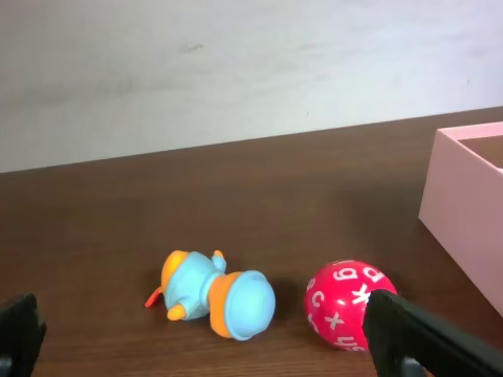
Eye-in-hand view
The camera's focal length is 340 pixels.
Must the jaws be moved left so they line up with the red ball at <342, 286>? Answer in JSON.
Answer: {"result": false}
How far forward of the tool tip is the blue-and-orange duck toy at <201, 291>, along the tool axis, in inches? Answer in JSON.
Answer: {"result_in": 5.7}
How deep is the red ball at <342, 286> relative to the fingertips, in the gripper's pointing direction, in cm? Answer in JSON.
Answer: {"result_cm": 11.3}
